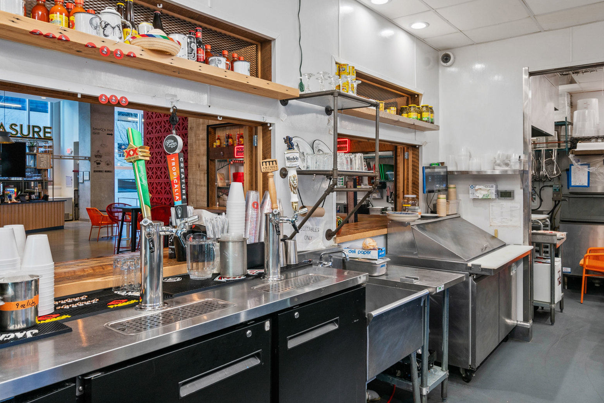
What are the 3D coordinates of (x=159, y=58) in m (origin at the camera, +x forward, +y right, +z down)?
(2.08, -0.65, -0.67)

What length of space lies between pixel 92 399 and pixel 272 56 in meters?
2.29

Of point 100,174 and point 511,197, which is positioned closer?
point 511,197

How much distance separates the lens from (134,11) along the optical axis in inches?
93.0

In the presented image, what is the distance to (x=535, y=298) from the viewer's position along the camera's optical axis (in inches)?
177

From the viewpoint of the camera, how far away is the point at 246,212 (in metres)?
2.42

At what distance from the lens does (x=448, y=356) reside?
9.96 ft

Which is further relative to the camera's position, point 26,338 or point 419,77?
point 419,77

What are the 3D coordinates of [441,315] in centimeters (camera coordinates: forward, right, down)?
(312, 101, 82)

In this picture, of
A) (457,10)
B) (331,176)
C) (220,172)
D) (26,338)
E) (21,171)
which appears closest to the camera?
(26,338)

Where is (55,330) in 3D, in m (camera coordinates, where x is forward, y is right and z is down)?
(1.40, -0.72, 0.38)

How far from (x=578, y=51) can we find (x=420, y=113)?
5.42ft

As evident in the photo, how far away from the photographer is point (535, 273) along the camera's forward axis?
4483 millimetres

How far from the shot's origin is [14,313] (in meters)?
1.40

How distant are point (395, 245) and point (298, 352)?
2.07m

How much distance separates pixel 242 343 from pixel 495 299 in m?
2.60

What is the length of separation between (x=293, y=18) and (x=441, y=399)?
9.19ft

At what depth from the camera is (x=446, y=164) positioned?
4.85 metres

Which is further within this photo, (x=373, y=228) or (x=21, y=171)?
(x=21, y=171)

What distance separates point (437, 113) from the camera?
494 cm

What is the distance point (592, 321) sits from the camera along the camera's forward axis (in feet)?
14.5

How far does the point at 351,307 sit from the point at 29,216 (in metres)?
9.33

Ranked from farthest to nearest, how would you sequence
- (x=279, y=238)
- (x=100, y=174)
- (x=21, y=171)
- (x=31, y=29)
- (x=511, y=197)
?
1. (x=100, y=174)
2. (x=21, y=171)
3. (x=511, y=197)
4. (x=279, y=238)
5. (x=31, y=29)
